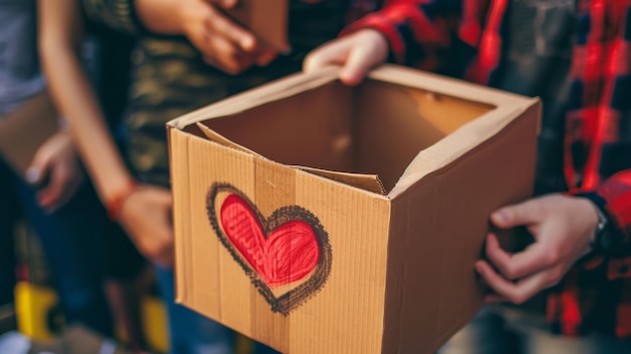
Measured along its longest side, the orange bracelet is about 0.07 metres.
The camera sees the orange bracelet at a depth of 1.78 metres.
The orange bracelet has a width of 0.02 metres.
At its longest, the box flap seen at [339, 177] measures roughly 0.19 metres.
